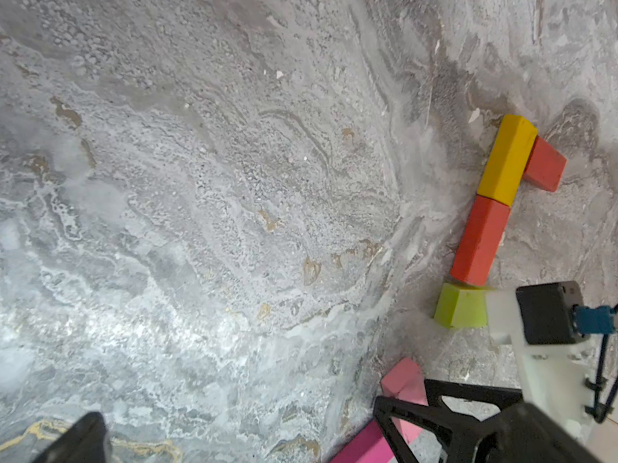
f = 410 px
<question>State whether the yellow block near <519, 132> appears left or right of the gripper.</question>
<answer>right</answer>
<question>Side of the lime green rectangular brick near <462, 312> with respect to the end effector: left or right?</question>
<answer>right</answer>
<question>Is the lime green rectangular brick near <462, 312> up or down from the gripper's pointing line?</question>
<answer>down</answer>
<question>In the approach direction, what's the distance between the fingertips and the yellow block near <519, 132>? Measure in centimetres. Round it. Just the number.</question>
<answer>22</answer>
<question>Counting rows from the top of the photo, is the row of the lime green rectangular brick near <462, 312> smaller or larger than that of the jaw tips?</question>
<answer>smaller</answer>
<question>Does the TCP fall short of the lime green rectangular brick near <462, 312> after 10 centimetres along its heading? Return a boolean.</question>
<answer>true</answer>
